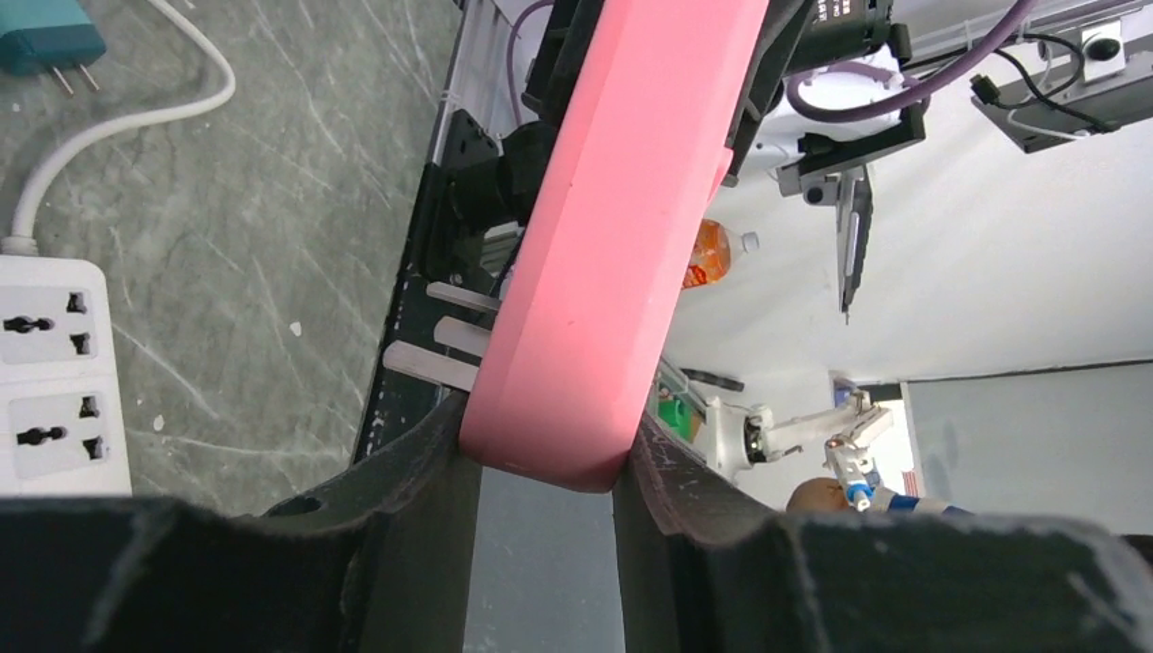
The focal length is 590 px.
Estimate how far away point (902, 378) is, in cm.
249.2
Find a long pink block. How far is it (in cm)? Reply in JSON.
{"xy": [638, 163], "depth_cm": 11.2}
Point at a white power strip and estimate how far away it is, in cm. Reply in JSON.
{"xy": [61, 418], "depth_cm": 26.4}
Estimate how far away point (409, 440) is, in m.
0.105
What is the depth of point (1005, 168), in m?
1.178
